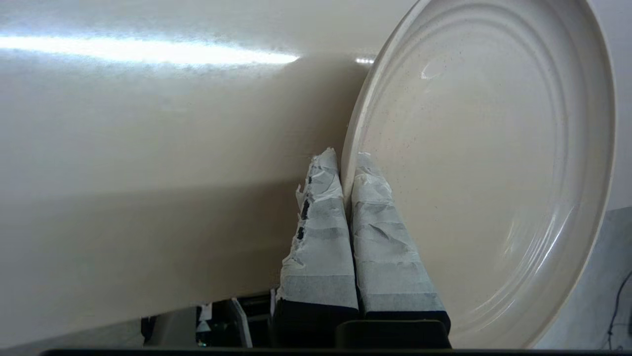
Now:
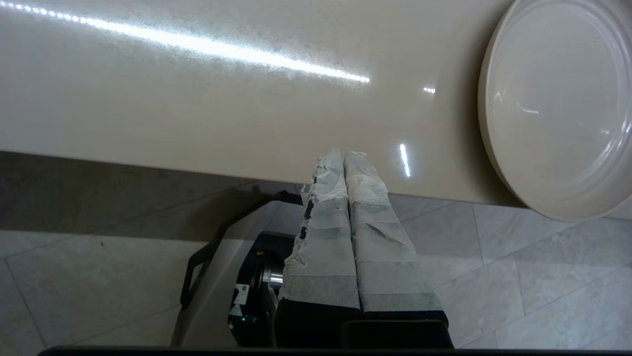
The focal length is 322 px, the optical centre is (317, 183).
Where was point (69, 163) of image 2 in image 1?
out of view
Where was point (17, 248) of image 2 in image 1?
out of view
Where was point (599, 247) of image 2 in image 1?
hidden
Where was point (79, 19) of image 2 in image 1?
out of view
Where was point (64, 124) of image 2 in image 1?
out of view
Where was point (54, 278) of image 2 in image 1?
out of view
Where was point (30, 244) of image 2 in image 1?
out of view
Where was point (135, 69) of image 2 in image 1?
out of view
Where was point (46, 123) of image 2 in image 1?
out of view
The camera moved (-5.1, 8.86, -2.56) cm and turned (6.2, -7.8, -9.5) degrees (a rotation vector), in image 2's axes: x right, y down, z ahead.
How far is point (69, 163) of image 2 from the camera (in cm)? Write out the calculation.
Match in image 1: out of view, so can't triangulate
Depth ≈ 94.2 cm
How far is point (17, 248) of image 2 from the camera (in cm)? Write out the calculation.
Match in image 1: out of view, so can't triangulate
Depth ≈ 93.0 cm
